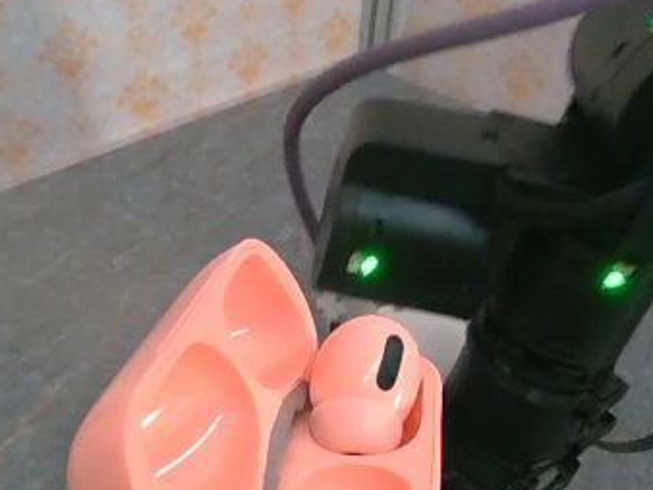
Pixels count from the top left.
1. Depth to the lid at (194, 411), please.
3.2 in
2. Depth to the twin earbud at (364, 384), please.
3.8 in
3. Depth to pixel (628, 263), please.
9.5 in
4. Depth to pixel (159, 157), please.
29.0 in
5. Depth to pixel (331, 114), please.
33.1 in
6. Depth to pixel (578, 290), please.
10.1 in
